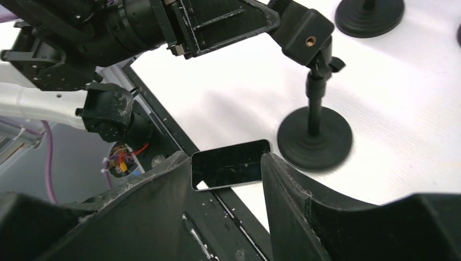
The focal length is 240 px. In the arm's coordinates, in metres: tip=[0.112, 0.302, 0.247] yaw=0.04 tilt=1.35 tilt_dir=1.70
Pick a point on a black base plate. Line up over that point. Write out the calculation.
Black base plate: at (316, 153)
Where the gripper would land: (283, 208)
Offset right in the image: about 0.058 m
Offset up in the image: about 0.077 m
Image right, in the arm's axes = (cos(yaw), sin(yaw)) = (cos(0.04), sin(0.04)) = (0.999, 0.040)
Image up, in the arm's axes = (-sin(yaw), cos(yaw)) = (-0.040, 0.999)
Move = offset right * image right + offset up * image up = 0.058 * (0.999, 0.040) + 0.077 * (-0.040, 0.999) = (0.055, 0.079) m
New position = tip + move = (0.112, 0.302) + (0.055, 0.079) = (0.167, 0.381) m
Length of the move = sqrt(0.055^2 + 0.079^2) = 0.096 m
Already lined up (within 0.02 m)? 0.096 >= 0.02, so no
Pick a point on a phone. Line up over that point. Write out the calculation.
Phone: at (226, 167)
Where the gripper would land: (283, 208)
Offset right in the image: about -0.090 m
Offset up in the image: about 0.073 m
Image right, in the arm's axes = (cos(yaw), sin(yaw)) = (cos(0.04), sin(0.04)) = (0.999, 0.040)
Image up, in the arm's axes = (-sin(yaw), cos(yaw)) = (-0.040, 0.999)
Move = offset right * image right + offset up * image up = -0.090 * (0.999, 0.040) + 0.073 * (-0.040, 0.999) = (-0.093, 0.069) m
New position = tip + move = (0.112, 0.302) + (-0.093, 0.069) = (0.019, 0.371) m
Length of the move = sqrt((-0.093)^2 + 0.069^2) = 0.116 m
Already lined up (within 0.02 m)? 0.116 >= 0.02, so no
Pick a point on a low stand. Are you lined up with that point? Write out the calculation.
Low stand: at (314, 135)
Where the gripper would land: (283, 208)
Offset right in the image: about 0.060 m
Offset up in the image: about 0.104 m
Image right, in the arm's axes = (cos(yaw), sin(yaw)) = (cos(0.04), sin(0.04)) = (0.999, 0.040)
Image up, in the arm's axes = (-sin(yaw), cos(yaw)) = (-0.040, 0.999)
Move = offset right * image right + offset up * image up = 0.060 * (0.999, 0.040) + 0.104 * (-0.040, 0.999) = (0.056, 0.106) m
New position = tip + move = (0.112, 0.302) + (0.056, 0.106) = (0.168, 0.408) m
Length of the move = sqrt(0.056^2 + 0.106^2) = 0.120 m
Lined up (within 0.02 m)? 0.120 >= 0.02, so no
